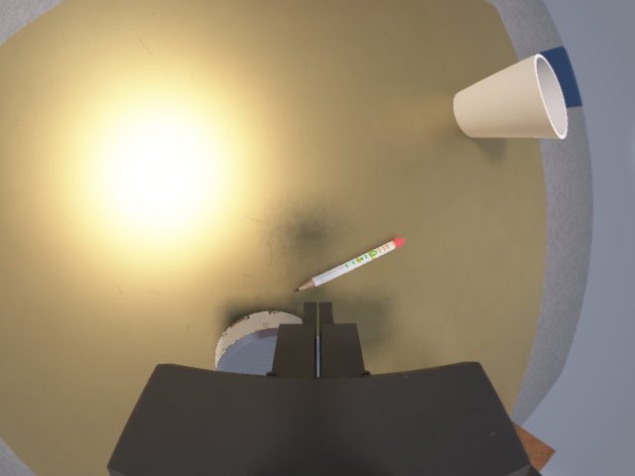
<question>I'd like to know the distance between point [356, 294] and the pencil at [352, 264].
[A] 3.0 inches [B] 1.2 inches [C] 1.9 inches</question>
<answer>[B] 1.2 inches</answer>
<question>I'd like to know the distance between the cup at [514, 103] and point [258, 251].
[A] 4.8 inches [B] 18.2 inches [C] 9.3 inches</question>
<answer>[C] 9.3 inches</answer>
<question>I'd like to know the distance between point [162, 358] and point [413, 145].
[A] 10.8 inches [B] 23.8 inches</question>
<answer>[A] 10.8 inches</answer>
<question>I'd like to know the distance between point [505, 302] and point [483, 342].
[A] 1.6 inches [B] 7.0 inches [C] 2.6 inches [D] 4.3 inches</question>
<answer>[C] 2.6 inches</answer>
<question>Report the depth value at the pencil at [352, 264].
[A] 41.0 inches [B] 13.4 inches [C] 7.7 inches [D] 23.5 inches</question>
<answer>[C] 7.7 inches</answer>
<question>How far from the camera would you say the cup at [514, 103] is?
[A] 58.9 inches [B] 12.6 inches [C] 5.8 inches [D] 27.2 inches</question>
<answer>[C] 5.8 inches</answer>
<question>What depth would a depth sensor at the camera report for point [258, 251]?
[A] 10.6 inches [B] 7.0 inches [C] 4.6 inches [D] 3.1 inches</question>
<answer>[B] 7.0 inches</answer>
